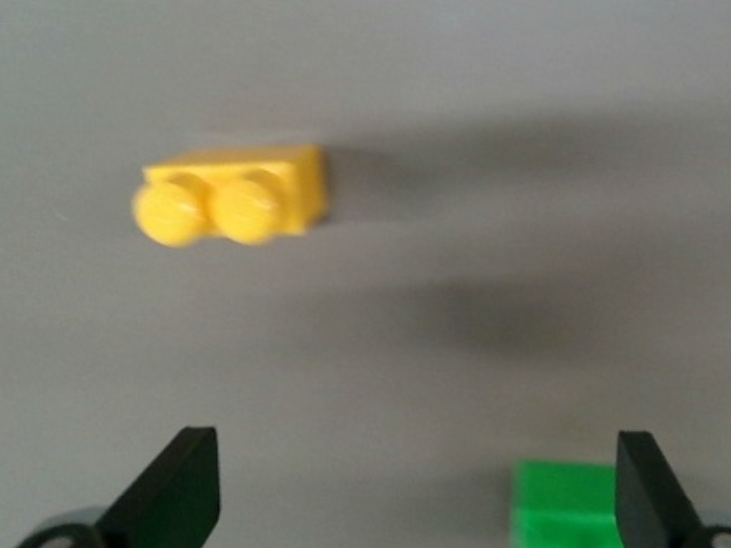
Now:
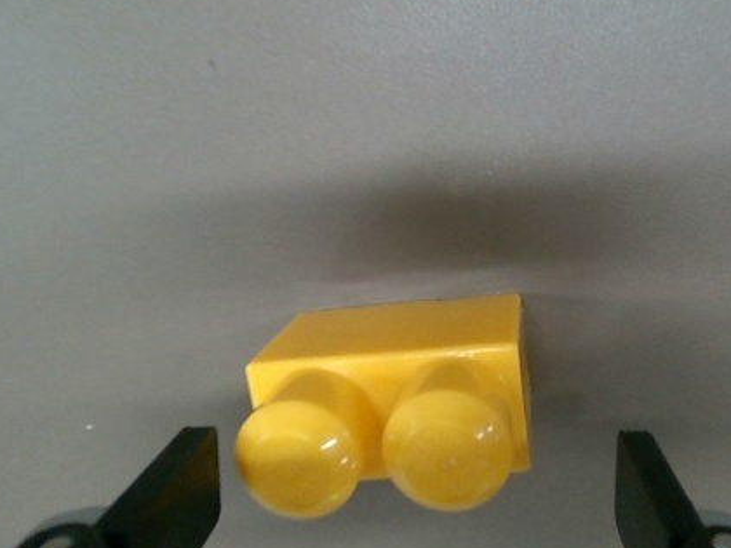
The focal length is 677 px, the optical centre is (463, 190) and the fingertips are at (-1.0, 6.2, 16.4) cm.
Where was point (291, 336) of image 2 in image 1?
[176, 158]
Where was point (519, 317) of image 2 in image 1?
[308, 154]
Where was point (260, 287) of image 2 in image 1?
[166, 136]
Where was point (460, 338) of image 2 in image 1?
[265, 159]
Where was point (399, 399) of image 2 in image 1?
[225, 186]
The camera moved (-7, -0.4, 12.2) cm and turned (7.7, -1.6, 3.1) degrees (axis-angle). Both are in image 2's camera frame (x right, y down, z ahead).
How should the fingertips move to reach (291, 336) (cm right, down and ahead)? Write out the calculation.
Same point in image 1: (176, 158)
Lens distortion: small
Without the rotation = (176, 158) rotated by (-7.7, 1.6, -3.1) degrees = (198, 264)
Disparity in x = 198 − 291 = -93 px
Pixels from centre = 198 − 463 = -265 px
Depth = (focal length × move right − pixels from centre × move ahead) ÷ disparity = (677 × (-7) − (-265) × 12.2) ÷ (-93) = (-4739 − (-3233)) ÷ (-93) = -1506 ÷ (-93) = 16.2 cm
Right of the camera = (x − centre x) × depth ÷ focal length = (291 − 463) × 16.2 ÷ 677 = -4.1 cm
Down from the camera = (y − centre y) × depth ÷ focal length = (336 − 190) × 16.2 ÷ 677 = 3.5 cm
Offset = (right, down, depth) − fingertips = (-4.1, 3.5, 16.2) − (-1.0, 6.2, 16.4) = (-3.1, -2.7, -0.2) cm
If I closed now, would that point be between the fingertips? no
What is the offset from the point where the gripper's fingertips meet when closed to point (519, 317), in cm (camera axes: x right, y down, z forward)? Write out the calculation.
Same point in image 1: (308, 154)
Lens distortion: small
Without the rotation = (308, 154) rotated by (-7.7, 1.6, -3.1) degrees = (328, 253)
Disparity in x = 328 − 519 = -191 px
Pixels from centre = 328 − 463 = -135 px
Depth = (focal length × move right − pixels from centre × move ahead) ÷ disparity = (677 × (-7) − (-135) × 12.2) ÷ (-191) = (-4739 − (-1647)) ÷ (-191) = -3092 ÷ (-191) = 16.2 cm
Right of the camera = (x − centre x) × depth ÷ focal length = (519 − 463) × 16.2 ÷ 677 = 1.3 cm
Down from the camera = (y − centre y) × depth ÷ focal length = (317 − 190) × 16.2 ÷ 677 = 3.0 cm
Offset = (right, down, depth) − fingertips = (1.3, 3.0, 16.2) − (-1.0, 6.2, 16.4) = (2.3, -3.2, -0.2) cm
If I closed now, would that point be between the fingertips? no
